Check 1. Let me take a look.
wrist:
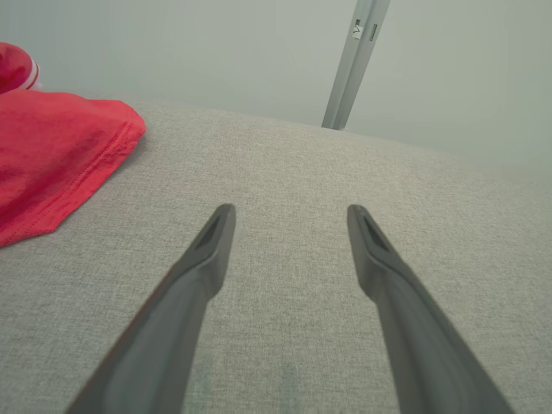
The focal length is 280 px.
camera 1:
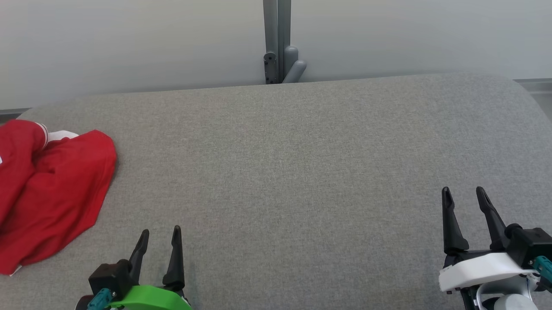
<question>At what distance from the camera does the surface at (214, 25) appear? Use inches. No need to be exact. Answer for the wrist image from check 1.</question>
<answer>21 inches</answer>
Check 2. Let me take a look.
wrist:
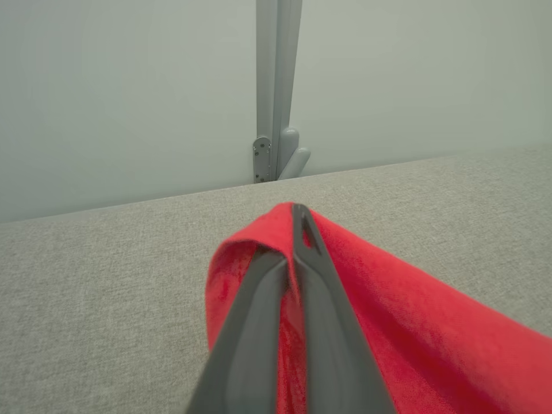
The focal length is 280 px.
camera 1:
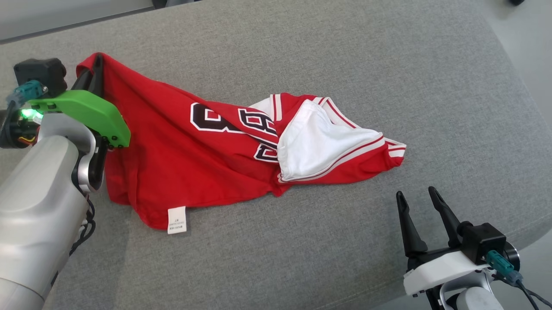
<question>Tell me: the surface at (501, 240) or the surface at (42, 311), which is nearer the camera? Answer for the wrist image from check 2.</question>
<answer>the surface at (42, 311)</answer>
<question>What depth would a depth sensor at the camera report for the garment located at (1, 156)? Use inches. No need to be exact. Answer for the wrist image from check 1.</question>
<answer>7 inches</answer>
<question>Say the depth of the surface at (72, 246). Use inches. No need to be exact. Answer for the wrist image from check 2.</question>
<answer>8 inches</answer>
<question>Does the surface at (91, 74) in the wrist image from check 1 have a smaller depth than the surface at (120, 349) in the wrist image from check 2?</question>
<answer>no</answer>
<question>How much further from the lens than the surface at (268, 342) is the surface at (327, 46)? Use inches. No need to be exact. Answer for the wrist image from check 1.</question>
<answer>16 inches</answer>
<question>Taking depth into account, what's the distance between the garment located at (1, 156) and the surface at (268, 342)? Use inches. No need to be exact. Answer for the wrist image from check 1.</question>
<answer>8 inches</answer>
